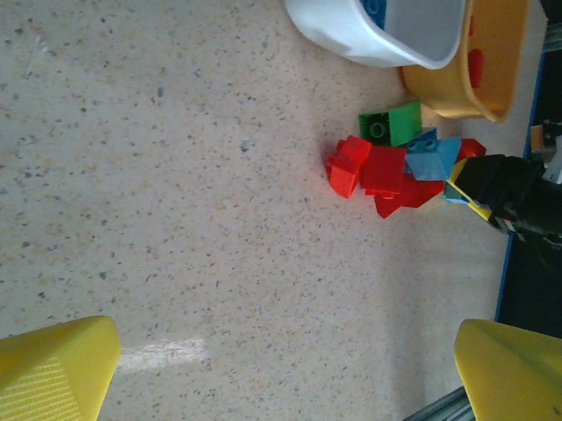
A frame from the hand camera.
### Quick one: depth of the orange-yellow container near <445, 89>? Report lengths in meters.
0.32 meters

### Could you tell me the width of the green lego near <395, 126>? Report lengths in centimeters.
3 centimeters

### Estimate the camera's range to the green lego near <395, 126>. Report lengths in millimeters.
294 millimeters

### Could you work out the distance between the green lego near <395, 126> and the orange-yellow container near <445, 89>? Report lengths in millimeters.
71 millimeters

